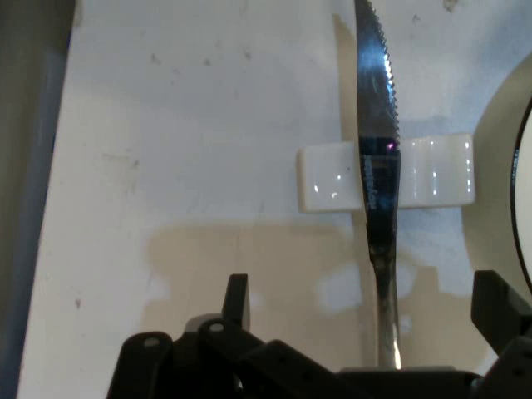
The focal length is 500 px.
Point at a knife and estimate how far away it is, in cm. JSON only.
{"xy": [379, 154], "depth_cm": 21.4}
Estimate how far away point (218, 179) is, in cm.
25.0
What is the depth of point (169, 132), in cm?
25.5
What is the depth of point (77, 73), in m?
0.263
